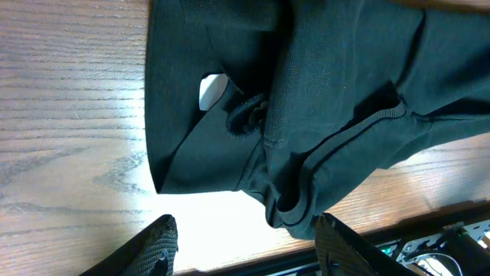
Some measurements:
Prompt: How many centimetres is the small white tag from the camera along each axis? The axes are x forward, y left, z up; give signed x, y, z.
Response: (18.7, 2.6, 4.2)

